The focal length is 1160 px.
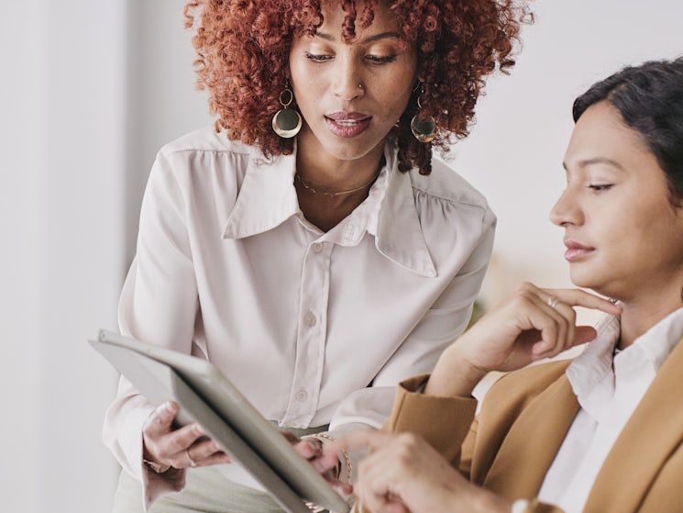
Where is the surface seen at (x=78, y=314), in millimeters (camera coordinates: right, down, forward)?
(-907, 199, 3936)

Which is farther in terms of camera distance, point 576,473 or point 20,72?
point 20,72

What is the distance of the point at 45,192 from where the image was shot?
155 inches

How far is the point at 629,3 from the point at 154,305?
3.00 m

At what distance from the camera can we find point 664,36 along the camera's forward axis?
433cm

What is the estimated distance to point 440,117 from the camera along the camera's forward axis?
199cm

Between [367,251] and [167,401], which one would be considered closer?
[167,401]

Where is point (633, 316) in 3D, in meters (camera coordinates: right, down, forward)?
(0.39, 0.08, 1.58)

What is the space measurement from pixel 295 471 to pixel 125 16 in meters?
3.00

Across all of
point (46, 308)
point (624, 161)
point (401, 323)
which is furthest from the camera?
point (46, 308)

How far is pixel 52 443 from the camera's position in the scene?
3.94 m

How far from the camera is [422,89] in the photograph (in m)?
1.94

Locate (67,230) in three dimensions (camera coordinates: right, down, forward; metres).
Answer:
(-0.95, -0.09, 3.94)

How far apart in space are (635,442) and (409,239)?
659 millimetres

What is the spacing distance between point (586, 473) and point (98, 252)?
2.72 m

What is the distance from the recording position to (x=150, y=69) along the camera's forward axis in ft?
14.3

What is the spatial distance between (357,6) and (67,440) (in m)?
2.59

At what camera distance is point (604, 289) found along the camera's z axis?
5.04ft

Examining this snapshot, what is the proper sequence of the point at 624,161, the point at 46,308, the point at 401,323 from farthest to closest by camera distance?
1. the point at 46,308
2. the point at 401,323
3. the point at 624,161

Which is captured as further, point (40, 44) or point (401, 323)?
point (40, 44)

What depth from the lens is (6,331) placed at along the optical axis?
4016mm

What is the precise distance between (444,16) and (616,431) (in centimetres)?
75

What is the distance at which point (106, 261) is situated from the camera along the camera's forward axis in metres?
3.94
